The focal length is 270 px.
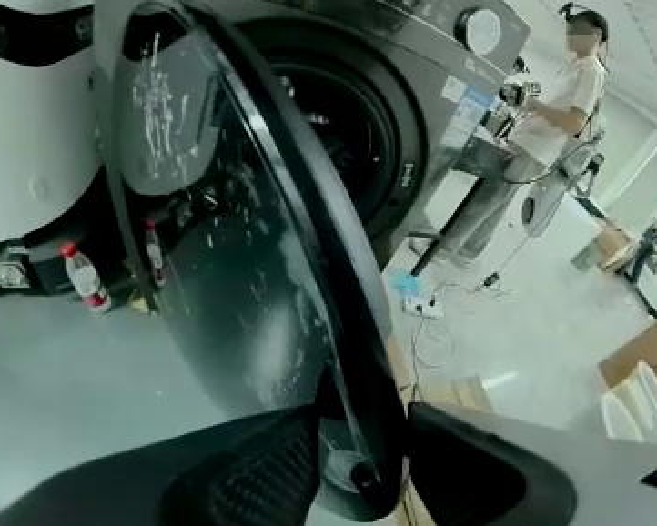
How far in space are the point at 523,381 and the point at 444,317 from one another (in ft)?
2.002

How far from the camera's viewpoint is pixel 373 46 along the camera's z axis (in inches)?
11.65

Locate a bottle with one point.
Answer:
(80, 275)

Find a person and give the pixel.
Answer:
(559,110)

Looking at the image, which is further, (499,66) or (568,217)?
(568,217)

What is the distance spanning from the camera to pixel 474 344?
1.316 meters

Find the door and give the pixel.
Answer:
[233,228]

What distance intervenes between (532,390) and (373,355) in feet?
5.751

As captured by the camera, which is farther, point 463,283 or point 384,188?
point 463,283

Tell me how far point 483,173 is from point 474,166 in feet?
0.222

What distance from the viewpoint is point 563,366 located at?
1.412 metres

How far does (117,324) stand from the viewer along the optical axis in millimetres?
637

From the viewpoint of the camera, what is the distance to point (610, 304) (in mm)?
2248

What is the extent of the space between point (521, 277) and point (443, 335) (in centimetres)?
119.0

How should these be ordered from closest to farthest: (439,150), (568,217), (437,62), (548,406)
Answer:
1. (437,62)
2. (439,150)
3. (548,406)
4. (568,217)

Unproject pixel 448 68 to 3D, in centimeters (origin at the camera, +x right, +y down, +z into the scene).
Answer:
(16.5, -28.2, 32.6)

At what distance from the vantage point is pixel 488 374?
1.220 metres

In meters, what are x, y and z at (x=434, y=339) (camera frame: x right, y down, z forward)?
(0.516, 0.379, 1.262)

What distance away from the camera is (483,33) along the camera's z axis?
27.8cm

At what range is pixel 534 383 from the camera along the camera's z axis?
126.1cm
